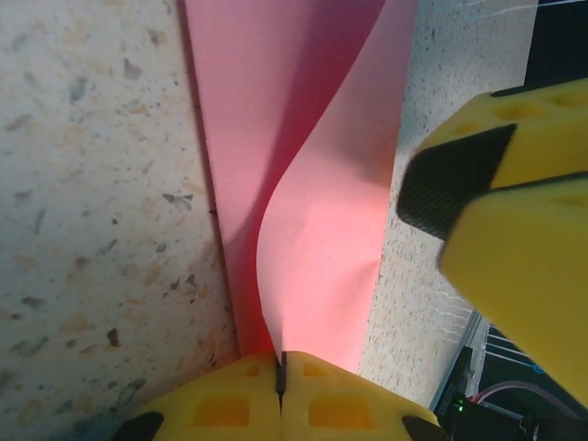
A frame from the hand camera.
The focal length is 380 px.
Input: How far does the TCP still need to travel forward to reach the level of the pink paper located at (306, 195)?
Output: 1.1 in.
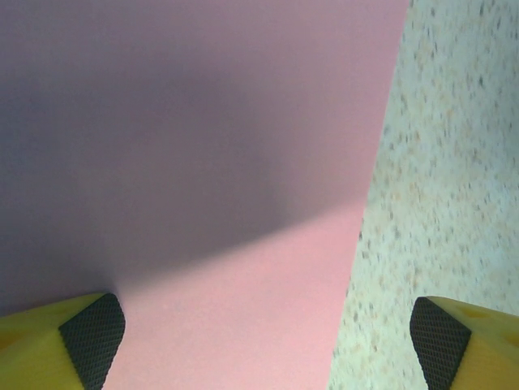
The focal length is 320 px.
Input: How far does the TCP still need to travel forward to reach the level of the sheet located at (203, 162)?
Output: 0.9 in.
